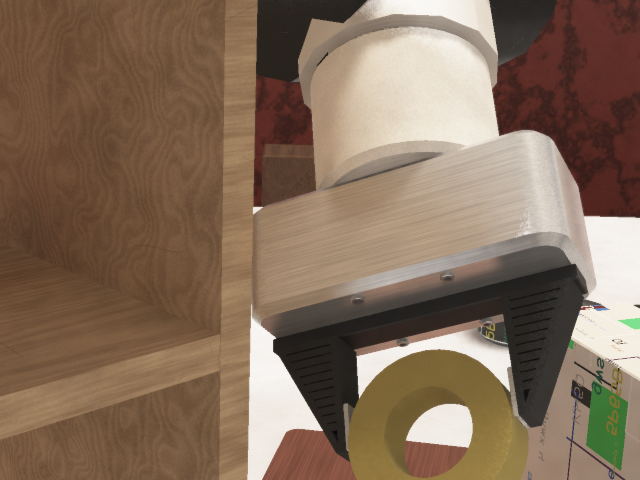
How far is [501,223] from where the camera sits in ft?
1.284

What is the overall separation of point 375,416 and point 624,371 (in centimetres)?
14.7

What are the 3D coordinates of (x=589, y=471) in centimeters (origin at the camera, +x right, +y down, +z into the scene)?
(12.3, 10.6, 52.7)

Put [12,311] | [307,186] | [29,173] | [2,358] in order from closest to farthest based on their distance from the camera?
[2,358]
[12,311]
[29,173]
[307,186]

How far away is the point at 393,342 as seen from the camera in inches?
17.61

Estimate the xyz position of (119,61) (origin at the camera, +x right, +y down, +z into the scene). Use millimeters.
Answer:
(-63, -56, 362)

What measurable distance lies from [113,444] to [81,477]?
29mm

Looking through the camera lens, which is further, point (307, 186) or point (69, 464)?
point (307, 186)

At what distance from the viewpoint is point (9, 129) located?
1.368 feet

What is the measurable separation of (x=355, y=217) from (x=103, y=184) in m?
0.094

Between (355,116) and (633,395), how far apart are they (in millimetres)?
176

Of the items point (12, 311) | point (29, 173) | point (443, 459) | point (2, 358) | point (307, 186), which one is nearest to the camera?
point (2, 358)

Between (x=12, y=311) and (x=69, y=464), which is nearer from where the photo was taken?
(x=12, y=311)

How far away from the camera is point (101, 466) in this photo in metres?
0.410

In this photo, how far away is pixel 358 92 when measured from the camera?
17.09 inches

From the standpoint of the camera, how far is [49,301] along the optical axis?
37.2cm

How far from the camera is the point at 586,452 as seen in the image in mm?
528

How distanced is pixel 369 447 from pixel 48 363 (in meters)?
0.126

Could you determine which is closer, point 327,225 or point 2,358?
point 2,358

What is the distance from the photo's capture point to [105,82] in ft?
1.212

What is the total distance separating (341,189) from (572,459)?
199 millimetres

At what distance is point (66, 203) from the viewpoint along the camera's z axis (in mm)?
398

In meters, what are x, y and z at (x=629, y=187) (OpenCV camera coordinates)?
(1.073, -0.182, 3.999)
